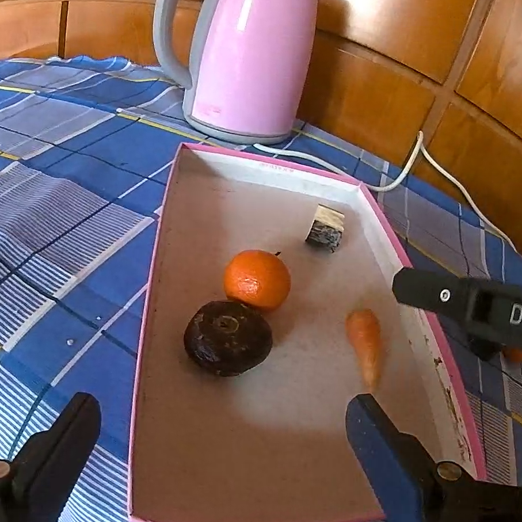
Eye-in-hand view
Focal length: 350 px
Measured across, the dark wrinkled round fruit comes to 4.1 centimetres.
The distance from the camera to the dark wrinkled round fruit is 17.3 centimetres.
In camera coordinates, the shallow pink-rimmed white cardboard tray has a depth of 15.8 centimetres.
